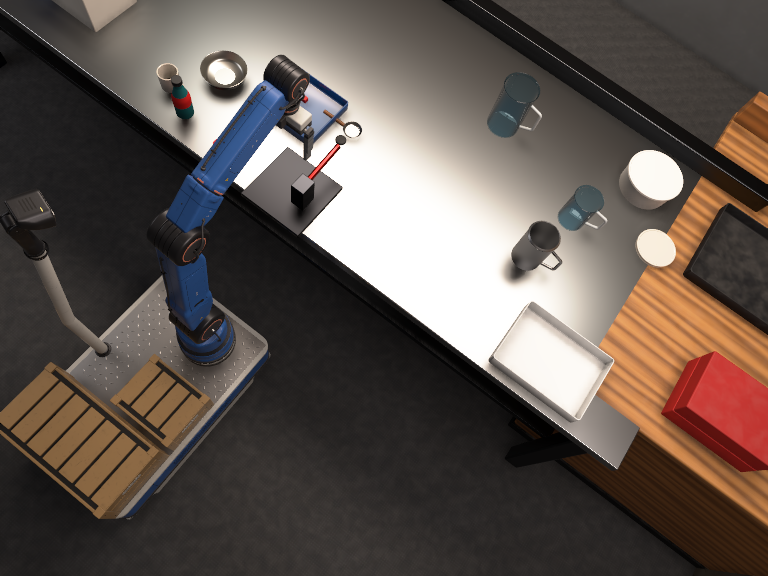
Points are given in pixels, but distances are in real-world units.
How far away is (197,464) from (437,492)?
101.1 cm

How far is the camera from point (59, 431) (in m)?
2.015

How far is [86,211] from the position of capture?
278.0 cm

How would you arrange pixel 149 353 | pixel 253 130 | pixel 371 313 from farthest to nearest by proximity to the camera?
pixel 371 313 > pixel 149 353 > pixel 253 130

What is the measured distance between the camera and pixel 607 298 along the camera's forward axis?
6.641 feet

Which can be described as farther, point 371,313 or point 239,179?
point 371,313

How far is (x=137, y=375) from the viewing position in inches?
85.51

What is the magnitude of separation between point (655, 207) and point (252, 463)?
6.128ft

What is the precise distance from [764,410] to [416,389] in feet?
4.416

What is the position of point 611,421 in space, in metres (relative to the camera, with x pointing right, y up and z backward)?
(0.711, -0.418, -1.874)

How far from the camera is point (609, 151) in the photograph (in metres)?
2.243

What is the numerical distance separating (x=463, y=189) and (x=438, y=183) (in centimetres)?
9.0

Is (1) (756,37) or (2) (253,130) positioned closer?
(2) (253,130)

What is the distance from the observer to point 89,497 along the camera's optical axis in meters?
1.966

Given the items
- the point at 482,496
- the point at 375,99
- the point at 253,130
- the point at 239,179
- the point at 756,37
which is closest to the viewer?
the point at 253,130

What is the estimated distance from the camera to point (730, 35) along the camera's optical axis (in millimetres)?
3474

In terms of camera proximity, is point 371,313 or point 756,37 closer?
point 371,313

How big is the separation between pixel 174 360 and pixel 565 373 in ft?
4.783

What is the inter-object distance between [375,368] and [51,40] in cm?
177.0

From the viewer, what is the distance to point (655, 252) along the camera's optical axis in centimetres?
209.6

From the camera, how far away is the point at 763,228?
2165 mm

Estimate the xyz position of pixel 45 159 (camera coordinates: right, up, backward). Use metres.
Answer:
(-1.606, 0.610, -2.842)

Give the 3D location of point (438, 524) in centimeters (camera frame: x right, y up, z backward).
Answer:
(22.9, -99.2, -251.4)
